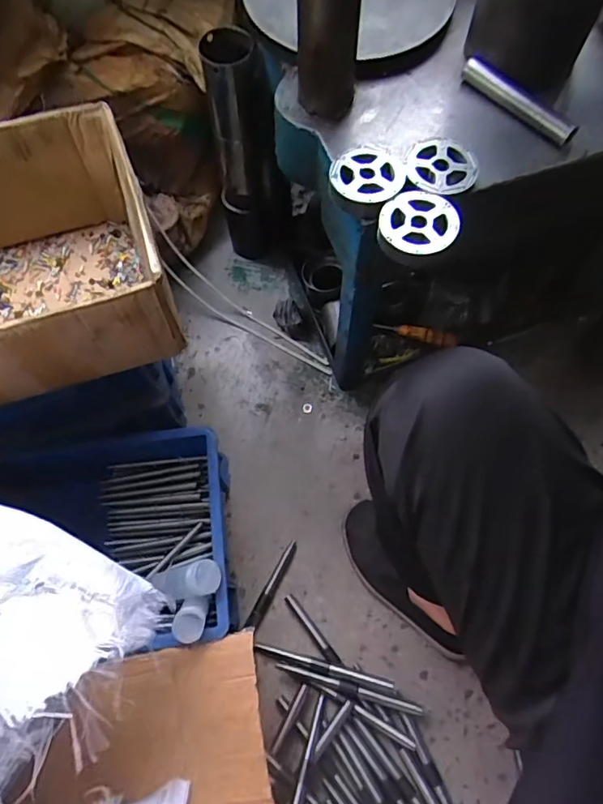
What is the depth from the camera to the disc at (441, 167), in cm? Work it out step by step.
Edges: (405, 169), (478, 169)
Actual size across the line of sight ≈ 7.6 cm
Size in pixels = 478 − 405 = 73 px
Focal length ≈ 510 px
Distance from the camera = focal length × actual size / size in pixels = 510 × 7.6 / 73 = 53.1 cm
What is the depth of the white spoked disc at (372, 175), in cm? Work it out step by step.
Edges: (329, 175), (406, 175)
Actual size across the line of sight ≈ 8.0 cm
Size in pixels = 406 − 329 = 77 px
Distance from the camera = focal length × actual size / size in pixels = 510 × 8.0 / 77 = 53.0 cm
